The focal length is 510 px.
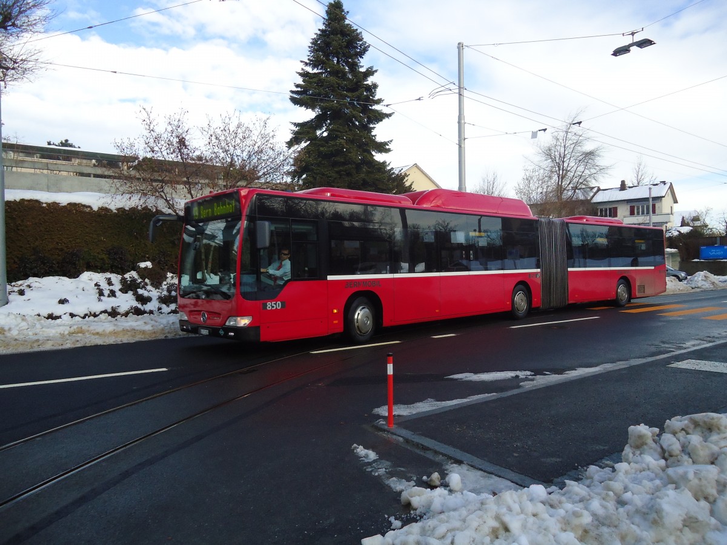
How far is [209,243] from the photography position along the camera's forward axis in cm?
990

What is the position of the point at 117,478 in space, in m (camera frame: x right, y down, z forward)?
(-2.06, 1.73, 4.27)

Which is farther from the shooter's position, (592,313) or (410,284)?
(592,313)

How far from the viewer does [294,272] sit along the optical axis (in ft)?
32.2

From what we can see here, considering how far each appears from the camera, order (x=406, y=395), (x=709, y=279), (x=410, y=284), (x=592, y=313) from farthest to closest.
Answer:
(x=709, y=279) > (x=592, y=313) > (x=410, y=284) > (x=406, y=395)

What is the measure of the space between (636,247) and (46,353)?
1952 centimetres

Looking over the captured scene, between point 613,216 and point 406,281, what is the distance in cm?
7646

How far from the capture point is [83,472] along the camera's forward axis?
4395 mm

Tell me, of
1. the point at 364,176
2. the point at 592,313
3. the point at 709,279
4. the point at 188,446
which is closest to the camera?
the point at 188,446

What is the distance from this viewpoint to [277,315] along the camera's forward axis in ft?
31.1

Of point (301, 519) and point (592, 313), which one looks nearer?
point (301, 519)

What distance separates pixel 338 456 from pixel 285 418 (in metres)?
1.33

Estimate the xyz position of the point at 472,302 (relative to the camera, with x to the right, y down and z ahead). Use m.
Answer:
(2.95, 0.81, 13.84)

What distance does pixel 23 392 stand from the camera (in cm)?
698

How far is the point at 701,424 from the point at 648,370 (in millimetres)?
4609

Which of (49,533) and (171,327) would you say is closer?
(49,533)

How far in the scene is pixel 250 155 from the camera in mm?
19484

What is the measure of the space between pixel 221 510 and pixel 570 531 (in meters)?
2.35

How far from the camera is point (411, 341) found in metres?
11.5

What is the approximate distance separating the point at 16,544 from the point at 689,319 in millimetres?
15893

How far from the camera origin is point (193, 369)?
853 cm

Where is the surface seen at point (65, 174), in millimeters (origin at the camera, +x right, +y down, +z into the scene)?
(-11935, -3914, 20422)

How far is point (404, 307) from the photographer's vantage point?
39.3 feet
